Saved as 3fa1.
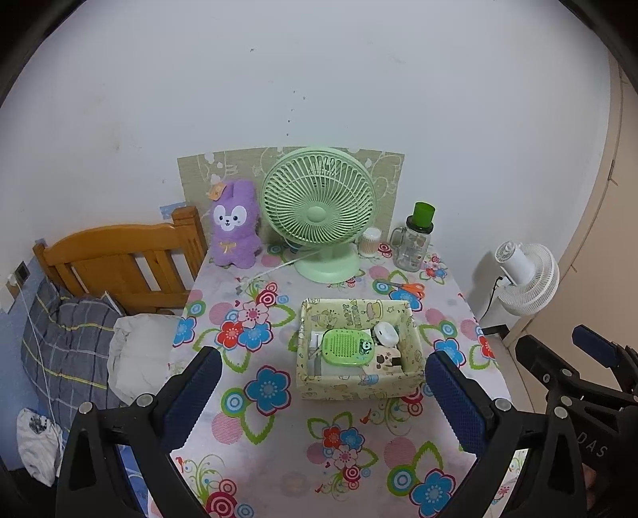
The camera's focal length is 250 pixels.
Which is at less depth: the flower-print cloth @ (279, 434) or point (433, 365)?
point (433, 365)

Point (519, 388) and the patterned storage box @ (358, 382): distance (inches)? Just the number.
58.4

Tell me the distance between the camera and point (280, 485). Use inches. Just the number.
10.8

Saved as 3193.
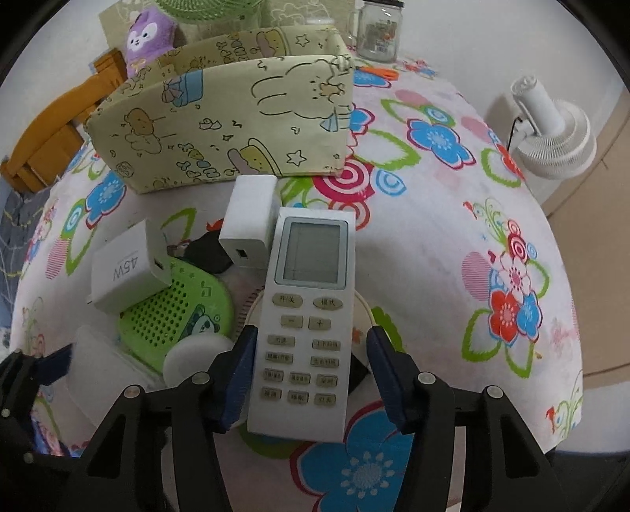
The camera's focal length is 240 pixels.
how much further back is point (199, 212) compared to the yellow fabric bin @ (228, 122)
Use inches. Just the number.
2.0

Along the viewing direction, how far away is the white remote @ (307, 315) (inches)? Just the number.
4.4

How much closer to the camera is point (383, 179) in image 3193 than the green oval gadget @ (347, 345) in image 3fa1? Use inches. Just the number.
9.2

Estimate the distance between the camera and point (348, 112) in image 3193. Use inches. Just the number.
4.8

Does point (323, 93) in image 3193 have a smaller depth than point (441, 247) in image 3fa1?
Yes

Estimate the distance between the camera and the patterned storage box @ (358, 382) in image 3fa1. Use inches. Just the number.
12.7

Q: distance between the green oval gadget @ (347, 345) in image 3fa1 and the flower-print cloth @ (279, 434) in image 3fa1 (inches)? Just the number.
7.7

